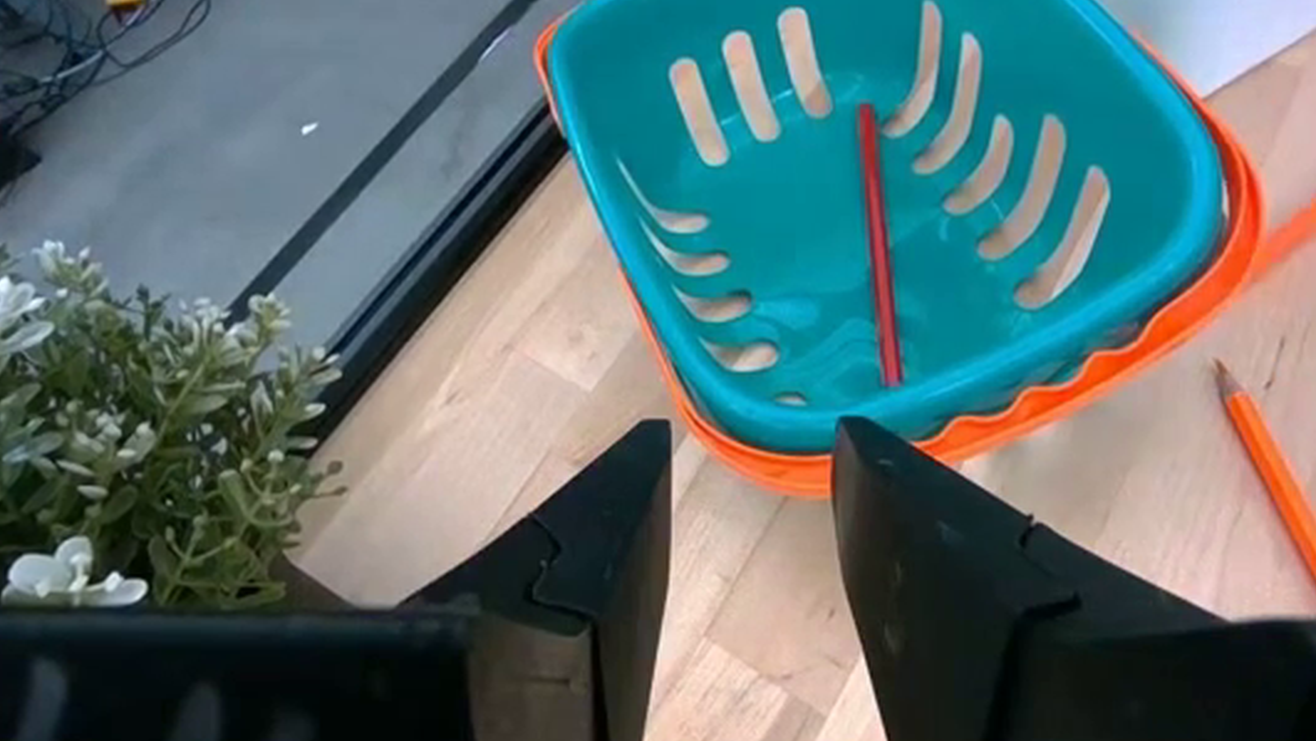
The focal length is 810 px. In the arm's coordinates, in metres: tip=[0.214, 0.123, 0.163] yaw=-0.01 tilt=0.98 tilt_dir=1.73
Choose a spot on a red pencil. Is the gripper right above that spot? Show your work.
Red pencil: at (866, 110)
Going straight down, the gripper lands at: (853, 698)
Gap right in the picture ~ 0.036 m
Gap up in the picture ~ 0.246 m
Picture right, in the arm's axes = (cos(yaw), sin(yaw)) = (cos(-0.01), sin(-0.01)) = (1.000, -0.010)
Picture up, in the arm's axes = (-sin(yaw), cos(yaw)) = (0.010, 1.000)
Move = gap right * picture right + gap up * picture up = 0.036 * (1.000, -0.010) + 0.246 * (0.010, 1.000) = (0.038, 0.246) m
Goal = tip + move = (0.214, 0.123) + (0.038, 0.246) = (0.252, 0.369) m
Length of the move = sqrt(0.038**2 + 0.246**2) = 0.249 m
Lined up (within 0.02 m)? 0.249 >= 0.02, so no
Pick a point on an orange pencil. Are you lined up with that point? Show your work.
Orange pencil: at (1297, 511)
Going straight down, the gripper lands at: (853, 698)
Gap right in the picture ~ 0.141 m
Gap up in the picture ~ 0.045 m
Picture right, in the arm's axes = (cos(yaw), sin(yaw)) = (cos(-0.01), sin(-0.01)) = (1.000, -0.010)
Picture up, in the arm's axes = (-sin(yaw), cos(yaw)) = (0.010, 1.000)
Move = gap right * picture right + gap up * picture up = 0.141 * (1.000, -0.010) + 0.045 * (0.010, 1.000) = (0.141, 0.044) m
Goal = tip + move = (0.214, 0.123) + (0.141, 0.044) = (0.355, 0.167) m
Length of the move = sqrt(0.141**2 + 0.044**2) = 0.148 m
Lined up (within 0.02 m)? 0.148 >= 0.02, so no
